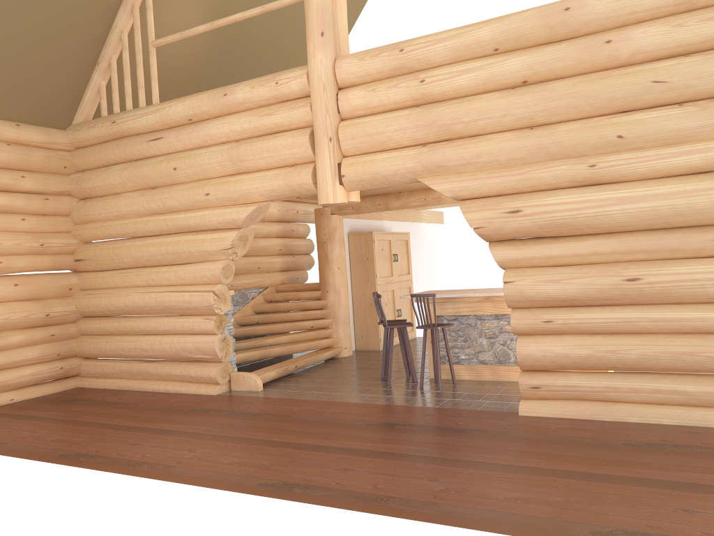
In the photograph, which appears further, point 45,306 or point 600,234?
point 45,306

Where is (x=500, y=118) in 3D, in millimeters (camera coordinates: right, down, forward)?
(1614, -1684, 6964)

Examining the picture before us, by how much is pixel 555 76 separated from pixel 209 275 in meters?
5.47

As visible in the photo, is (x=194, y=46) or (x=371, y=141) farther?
(x=194, y=46)

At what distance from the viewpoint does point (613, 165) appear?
6414 millimetres

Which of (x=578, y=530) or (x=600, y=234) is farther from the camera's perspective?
(x=600, y=234)

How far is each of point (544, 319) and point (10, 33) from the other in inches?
330

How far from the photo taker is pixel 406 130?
24.6ft

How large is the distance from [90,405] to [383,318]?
4421mm

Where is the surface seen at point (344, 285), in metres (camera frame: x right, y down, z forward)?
(-0.24, 0.33, 12.10)

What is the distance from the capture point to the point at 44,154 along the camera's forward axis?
10135 mm

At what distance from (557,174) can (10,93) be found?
816cm

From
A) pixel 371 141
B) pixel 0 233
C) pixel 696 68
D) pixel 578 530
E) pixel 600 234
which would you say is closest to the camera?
pixel 578 530

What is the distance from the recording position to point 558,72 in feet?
22.1

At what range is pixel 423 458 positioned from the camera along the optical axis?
18.4ft

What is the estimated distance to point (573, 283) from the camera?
21.6 feet

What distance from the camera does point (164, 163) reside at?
944 centimetres

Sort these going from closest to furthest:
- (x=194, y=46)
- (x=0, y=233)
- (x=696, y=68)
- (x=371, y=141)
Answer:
(x=696, y=68) → (x=371, y=141) → (x=0, y=233) → (x=194, y=46)

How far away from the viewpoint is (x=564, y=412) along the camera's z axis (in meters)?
6.66

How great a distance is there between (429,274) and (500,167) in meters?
9.55

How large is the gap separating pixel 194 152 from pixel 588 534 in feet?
24.3

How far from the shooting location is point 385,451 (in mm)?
5888

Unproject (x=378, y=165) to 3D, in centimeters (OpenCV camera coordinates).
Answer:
(26, -128, 769)
